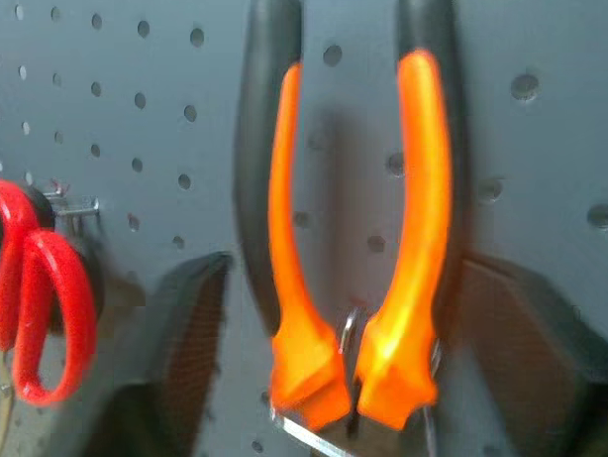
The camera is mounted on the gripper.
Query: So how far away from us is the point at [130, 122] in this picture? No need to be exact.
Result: Its depth is about 146 mm.
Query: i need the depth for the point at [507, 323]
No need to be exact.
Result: Estimated at 78 mm.
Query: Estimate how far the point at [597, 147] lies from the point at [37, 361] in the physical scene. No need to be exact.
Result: Somewhere around 207 mm.
